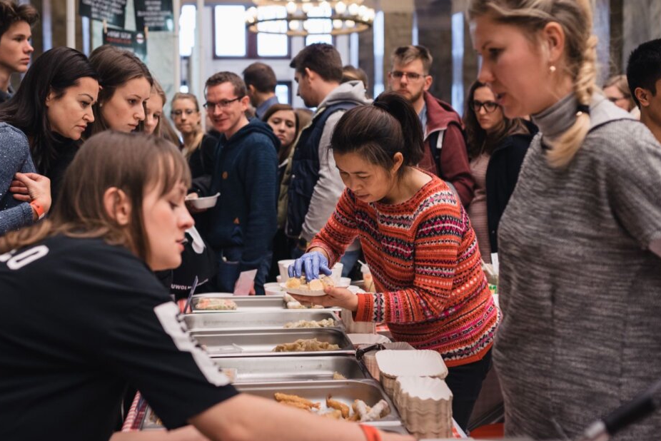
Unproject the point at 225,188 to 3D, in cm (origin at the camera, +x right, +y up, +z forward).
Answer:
(-57, 17, 421)

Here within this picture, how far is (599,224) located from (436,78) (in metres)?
14.8

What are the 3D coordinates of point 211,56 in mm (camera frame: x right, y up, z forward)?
(-3255, 4489, 20979)

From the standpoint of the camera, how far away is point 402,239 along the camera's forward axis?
2203 mm

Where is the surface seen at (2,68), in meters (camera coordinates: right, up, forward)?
(-1.54, 0.71, 3.54)

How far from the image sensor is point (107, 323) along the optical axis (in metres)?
1.18

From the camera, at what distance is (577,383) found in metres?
1.37

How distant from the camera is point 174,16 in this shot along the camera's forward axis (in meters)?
6.32

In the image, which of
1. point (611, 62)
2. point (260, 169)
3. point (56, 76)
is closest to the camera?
point (611, 62)

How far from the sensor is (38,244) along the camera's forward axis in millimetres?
1270

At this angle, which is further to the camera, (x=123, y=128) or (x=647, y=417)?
(x=123, y=128)

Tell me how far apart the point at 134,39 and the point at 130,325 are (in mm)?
5345

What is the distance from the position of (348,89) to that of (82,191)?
120 inches

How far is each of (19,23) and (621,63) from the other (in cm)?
582

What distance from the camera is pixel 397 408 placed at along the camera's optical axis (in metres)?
1.84

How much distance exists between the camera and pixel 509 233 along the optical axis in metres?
1.47

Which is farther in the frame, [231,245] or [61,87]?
[231,245]

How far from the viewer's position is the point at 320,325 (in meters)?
2.62

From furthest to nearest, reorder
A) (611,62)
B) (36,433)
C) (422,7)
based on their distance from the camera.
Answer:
(422,7)
(611,62)
(36,433)

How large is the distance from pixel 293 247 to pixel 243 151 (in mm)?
1101

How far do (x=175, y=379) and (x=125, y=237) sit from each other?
0.28 m

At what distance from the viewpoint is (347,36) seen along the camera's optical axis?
18.3 metres

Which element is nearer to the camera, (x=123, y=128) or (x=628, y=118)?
(x=628, y=118)
